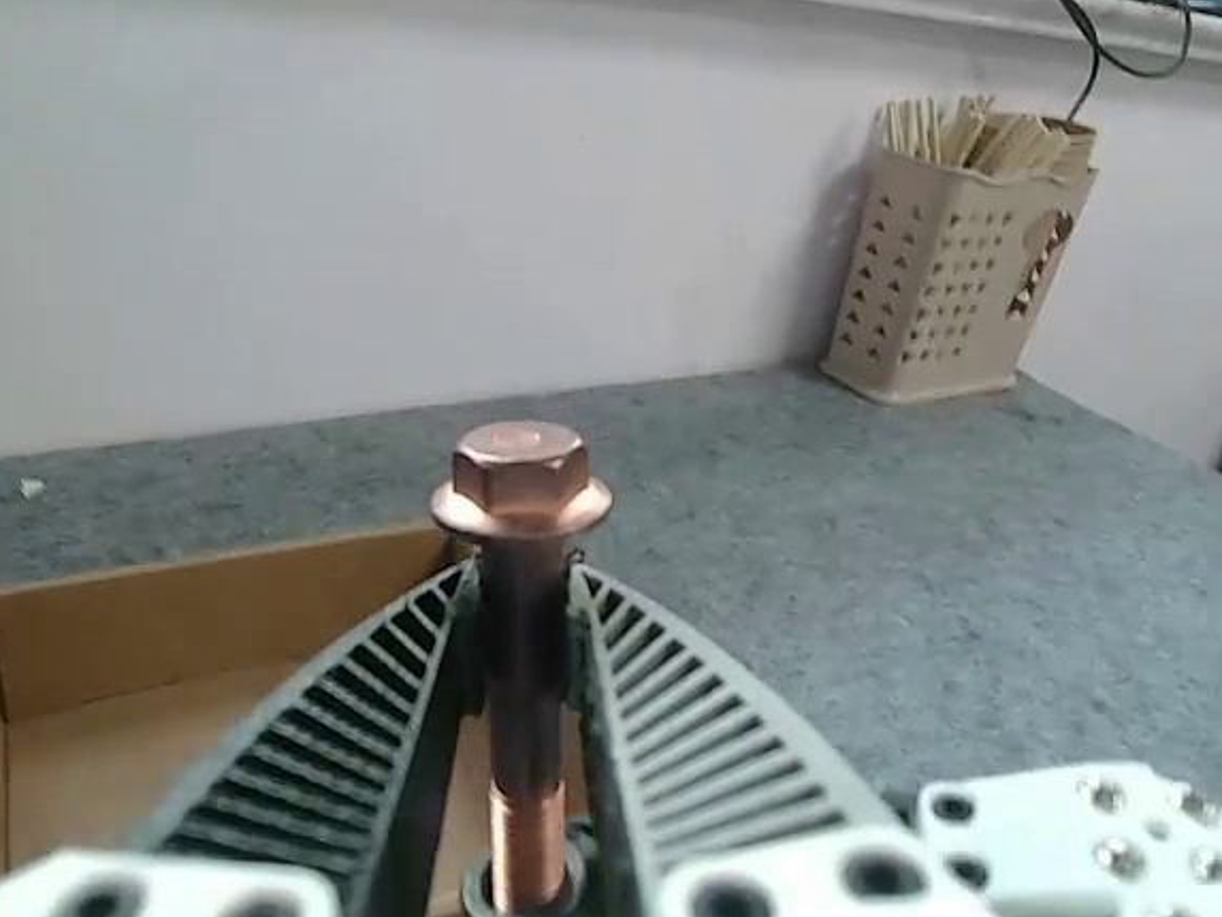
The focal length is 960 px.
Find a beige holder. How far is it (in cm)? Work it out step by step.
Position in the image: (958, 250)
Opposite edges: (922, 399), (984, 175)
Apparent size = sqrt((984 - 922)^2 + (399 - 175)^2) = 232 px
Physical size: about 15.4 cm
Depth = focal length * physical size / apparent size = 960 * 15.4 / 232 = 63.7 cm
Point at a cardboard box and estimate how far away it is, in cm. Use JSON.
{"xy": [105, 677], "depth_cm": 32.8}
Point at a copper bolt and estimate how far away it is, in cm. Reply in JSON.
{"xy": [523, 493], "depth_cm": 11.8}
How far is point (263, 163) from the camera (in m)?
0.447
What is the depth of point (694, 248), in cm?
60.0
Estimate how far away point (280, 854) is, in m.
0.083
